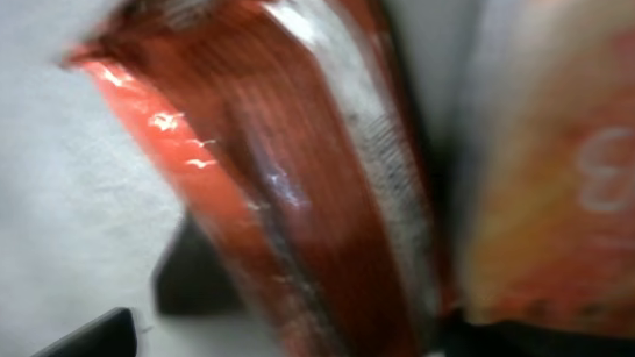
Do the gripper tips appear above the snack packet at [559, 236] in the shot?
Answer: no
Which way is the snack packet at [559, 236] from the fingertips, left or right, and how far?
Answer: 5.0 centimetres right
